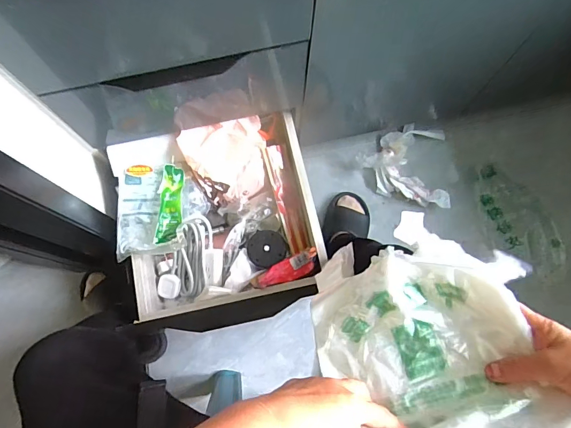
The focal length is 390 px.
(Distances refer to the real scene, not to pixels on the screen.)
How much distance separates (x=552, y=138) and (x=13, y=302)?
153.0cm

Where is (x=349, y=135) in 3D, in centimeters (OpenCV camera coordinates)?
(18.4, -22.8, 113.2)

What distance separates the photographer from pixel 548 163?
113.2cm

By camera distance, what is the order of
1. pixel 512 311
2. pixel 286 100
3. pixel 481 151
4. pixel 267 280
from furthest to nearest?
pixel 481 151 → pixel 286 100 → pixel 267 280 → pixel 512 311

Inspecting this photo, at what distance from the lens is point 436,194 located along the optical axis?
41.49 inches

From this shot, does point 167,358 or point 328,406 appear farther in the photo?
point 167,358

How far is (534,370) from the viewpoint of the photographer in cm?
38.1

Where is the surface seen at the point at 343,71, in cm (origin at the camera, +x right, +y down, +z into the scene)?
(16.5, -41.1, 112.8)

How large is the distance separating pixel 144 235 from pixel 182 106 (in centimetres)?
28.8

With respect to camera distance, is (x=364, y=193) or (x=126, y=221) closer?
(x=126, y=221)

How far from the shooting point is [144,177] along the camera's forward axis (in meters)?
0.800

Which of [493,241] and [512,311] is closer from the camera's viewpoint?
[512,311]

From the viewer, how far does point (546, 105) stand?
3.624ft

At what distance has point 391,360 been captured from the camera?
444 mm

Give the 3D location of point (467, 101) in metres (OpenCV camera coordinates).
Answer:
(0.521, -0.321, 1.135)

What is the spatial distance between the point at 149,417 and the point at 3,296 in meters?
0.788

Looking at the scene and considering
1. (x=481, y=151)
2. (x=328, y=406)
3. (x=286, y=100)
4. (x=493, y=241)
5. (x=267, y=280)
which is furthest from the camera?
(x=481, y=151)

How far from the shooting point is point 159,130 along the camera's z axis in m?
0.826

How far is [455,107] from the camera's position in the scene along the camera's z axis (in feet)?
3.762

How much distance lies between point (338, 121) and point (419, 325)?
0.791 m

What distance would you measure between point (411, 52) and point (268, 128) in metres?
0.522

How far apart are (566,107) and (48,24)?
126.2 cm

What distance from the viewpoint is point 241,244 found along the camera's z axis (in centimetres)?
86.5
